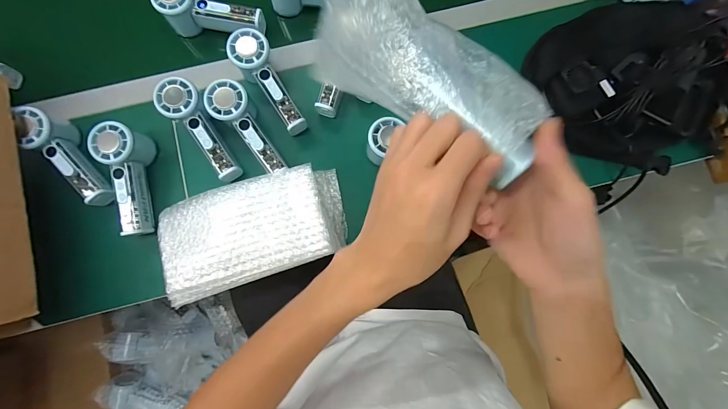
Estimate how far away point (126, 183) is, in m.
0.415
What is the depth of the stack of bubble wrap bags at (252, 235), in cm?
43.0
